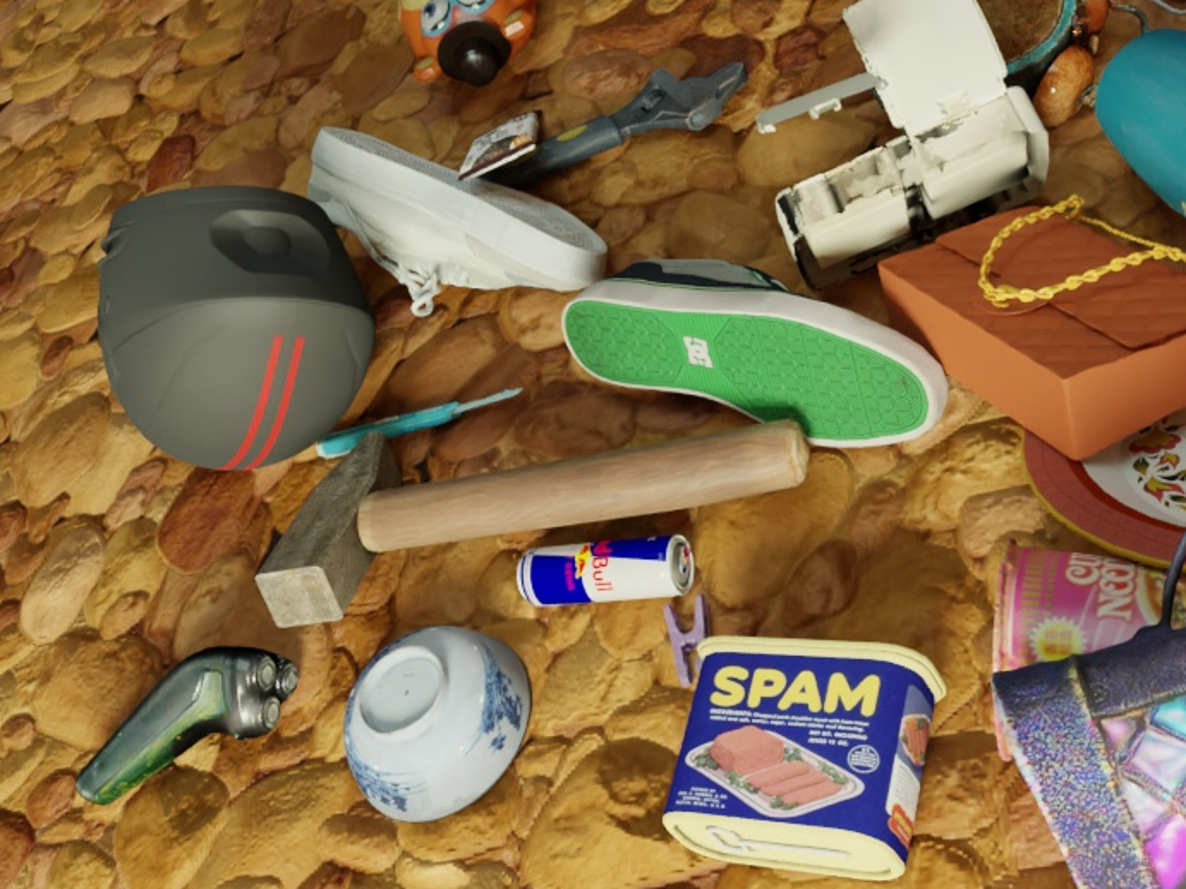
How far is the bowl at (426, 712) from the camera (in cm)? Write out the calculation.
Opposite edges: (437, 625), (437, 819)
Actual size across the line of sight ~ 10.5 cm
Size in pixels = 819 - 625 = 194 px
Focal length ~ 1570 px
Distance from the camera = focal length * actual size / size in pixels = 1570 * 10.5 / 194 = 85.0 cm
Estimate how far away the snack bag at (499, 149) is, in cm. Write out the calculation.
Opposite edges: (458, 168), (542, 128)
Actual size across the line of sight ~ 6.3 cm
Size in pixels = sqrt((542 - 458)**2 + (168 - 128)**2) = 93 px
Distance from the camera = focal length * actual size / size in pixels = 1570 * 6.3 / 93 = 106.4 cm
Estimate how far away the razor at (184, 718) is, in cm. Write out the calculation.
Opposite edges: (77, 775), (299, 677)
Actual size across the line of sight ~ 14.3 cm
Size in pixels = sqrt((299 - 77)**2 + (775 - 677)**2) = 243 px
Distance from the camera = focal length * actual size / size in pixels = 1570 * 14.3 / 243 = 92.4 cm
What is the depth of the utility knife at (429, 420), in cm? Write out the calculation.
Opposite edges: (315, 453), (521, 389)
Actual size across the line of sight ~ 13.8 cm
Size in pixels = sqrt((521 - 315)**2 + (453 - 389)**2) = 216 px
Distance from the camera = focal length * actual size / size in pixels = 1570 * 13.8 / 216 = 100.3 cm
